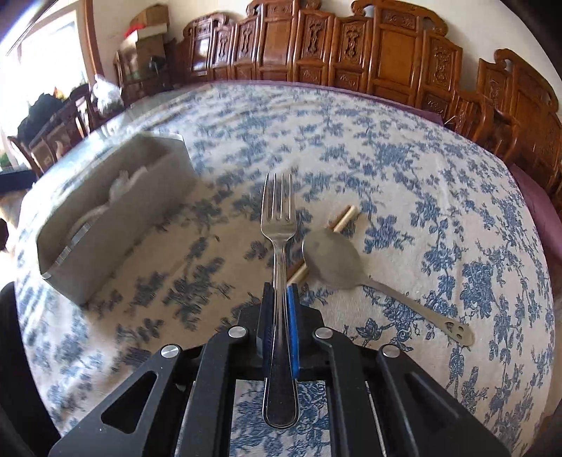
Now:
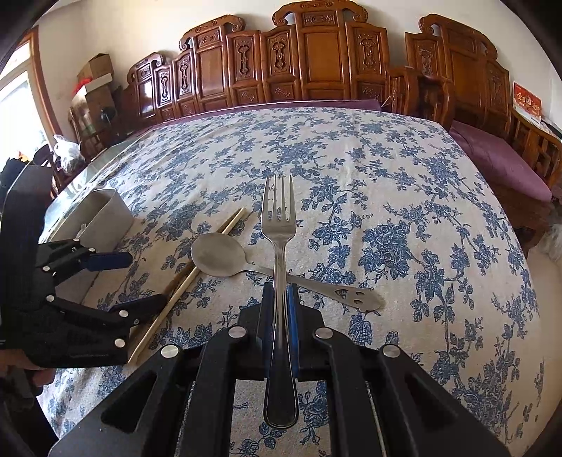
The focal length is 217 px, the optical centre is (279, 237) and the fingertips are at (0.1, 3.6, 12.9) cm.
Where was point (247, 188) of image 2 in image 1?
[349, 181]
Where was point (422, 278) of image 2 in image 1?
[498, 321]
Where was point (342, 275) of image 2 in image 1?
[449, 307]
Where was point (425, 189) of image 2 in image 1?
[502, 234]
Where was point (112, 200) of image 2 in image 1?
[177, 150]
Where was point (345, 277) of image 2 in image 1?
[451, 310]
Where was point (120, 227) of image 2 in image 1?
[178, 185]
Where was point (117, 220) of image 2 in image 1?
[178, 176]
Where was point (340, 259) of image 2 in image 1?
[447, 290]
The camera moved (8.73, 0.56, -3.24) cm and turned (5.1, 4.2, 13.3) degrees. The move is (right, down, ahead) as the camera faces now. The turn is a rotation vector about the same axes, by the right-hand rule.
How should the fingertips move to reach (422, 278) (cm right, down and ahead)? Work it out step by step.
In image 1: (498, 321)
Lens distortion: too large to triangulate
Estimated depth ≈ 14.9 cm
Right of the camera ≈ 11.8 cm
Down from the camera ≈ 3.4 cm
From the fingertips = (right, down, depth) - fingertips = (11.8, 3.4, 14.9) - (0.1, 3.6, 12.9) = (11.7, -0.2, 2.0) cm
Is that point where the fingertips would close? no
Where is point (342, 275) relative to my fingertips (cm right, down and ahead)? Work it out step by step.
In image 1: (449, 307)
Lens distortion: too large to triangulate
Estimated depth ≈ 16.5 cm
Right of the camera ≈ 5.0 cm
Down from the camera ≈ 3.0 cm
From the fingertips = (right, down, depth) - fingertips = (5.0, 3.0, 16.5) - (0.1, 3.6, 12.9) = (4.9, -0.6, 3.6) cm
Is that point where the fingertips would close? no
